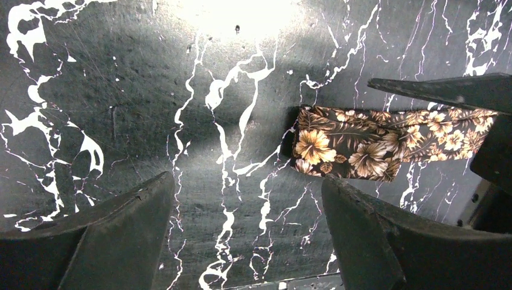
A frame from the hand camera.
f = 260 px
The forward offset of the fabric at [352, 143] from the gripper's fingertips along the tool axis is 3.5 cm.
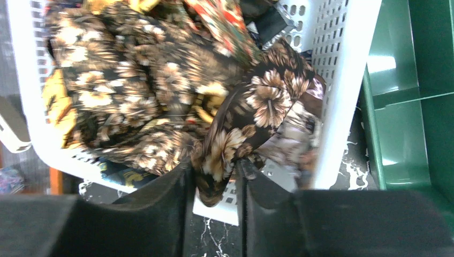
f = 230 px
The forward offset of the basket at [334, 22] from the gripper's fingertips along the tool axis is 10.2 cm.
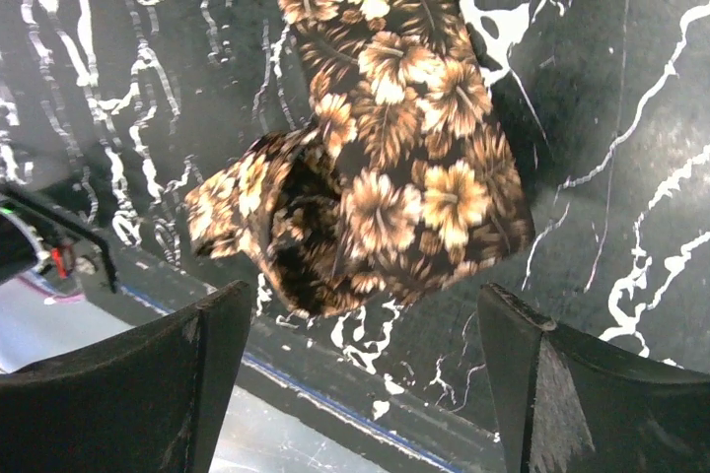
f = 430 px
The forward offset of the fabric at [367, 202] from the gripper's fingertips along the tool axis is 3.2 cm.
